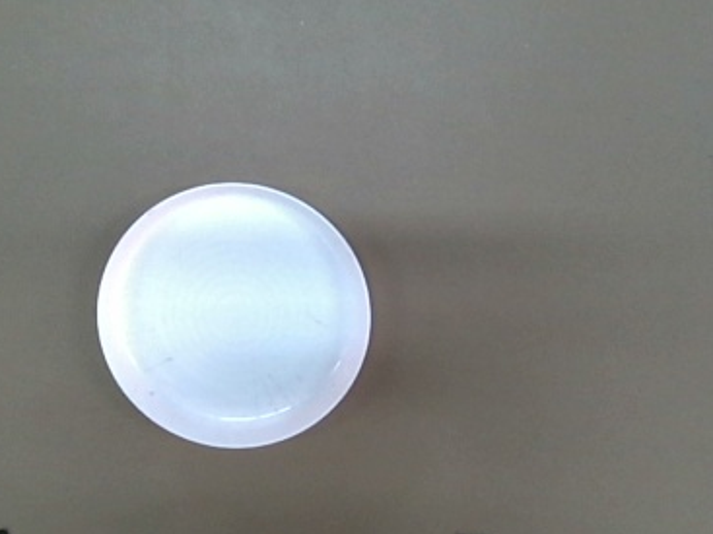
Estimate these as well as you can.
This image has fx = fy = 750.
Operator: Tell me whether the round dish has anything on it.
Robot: The round dish looks empty.
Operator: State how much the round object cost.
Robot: Can't tell its price from the photo.
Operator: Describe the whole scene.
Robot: A round white dish sits on a plain grey-brown surface, left of centre in the view. Light reflects off the dish, and a soft shadow falls to its right. The rest of the surface is mostly bare, apart from a tiny dark bit at the bottom-left corner.
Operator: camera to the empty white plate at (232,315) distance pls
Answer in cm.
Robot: 52.2 cm.
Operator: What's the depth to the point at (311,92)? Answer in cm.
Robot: 50.4 cm.
